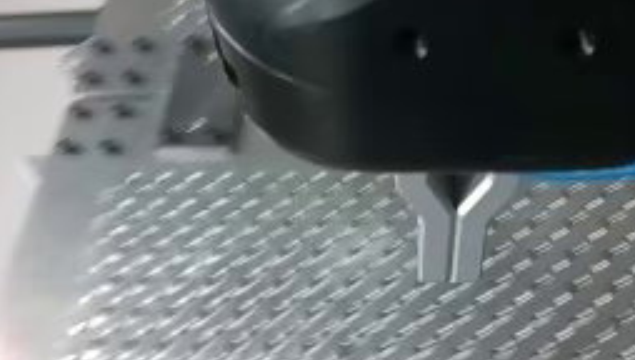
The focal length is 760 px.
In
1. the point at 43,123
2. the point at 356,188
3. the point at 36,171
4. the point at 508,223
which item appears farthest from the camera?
the point at 43,123

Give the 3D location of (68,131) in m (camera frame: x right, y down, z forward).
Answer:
(-0.163, -0.031, 0.524)

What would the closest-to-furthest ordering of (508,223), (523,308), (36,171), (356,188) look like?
(523,308), (508,223), (356,188), (36,171)

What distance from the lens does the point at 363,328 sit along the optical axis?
39.4 centimetres

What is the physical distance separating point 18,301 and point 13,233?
0.242 ft

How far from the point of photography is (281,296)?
41.7 centimetres

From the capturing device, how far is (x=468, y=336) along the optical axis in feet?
1.238

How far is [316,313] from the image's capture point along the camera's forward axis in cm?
40.8

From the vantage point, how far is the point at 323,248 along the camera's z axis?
1.411 feet

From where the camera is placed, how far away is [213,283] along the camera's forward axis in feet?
1.425

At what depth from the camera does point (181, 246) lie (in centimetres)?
45.1

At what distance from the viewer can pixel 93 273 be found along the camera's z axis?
454mm

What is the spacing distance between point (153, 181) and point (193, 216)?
4.1 centimetres

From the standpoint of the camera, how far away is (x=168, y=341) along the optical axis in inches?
16.44

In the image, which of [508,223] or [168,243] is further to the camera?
[168,243]

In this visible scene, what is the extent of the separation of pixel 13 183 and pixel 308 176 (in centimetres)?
21.8

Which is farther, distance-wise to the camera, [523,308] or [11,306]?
[11,306]

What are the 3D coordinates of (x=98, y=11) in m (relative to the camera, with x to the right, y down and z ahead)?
(-0.173, -0.133, 0.640)

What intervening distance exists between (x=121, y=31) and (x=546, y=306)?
14.34 inches

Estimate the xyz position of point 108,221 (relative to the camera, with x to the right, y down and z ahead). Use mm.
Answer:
(-126, 26, 474)

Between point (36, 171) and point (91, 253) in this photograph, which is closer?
point (91, 253)

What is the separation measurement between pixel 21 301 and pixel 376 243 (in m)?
0.208

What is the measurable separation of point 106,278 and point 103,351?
4.6 cm
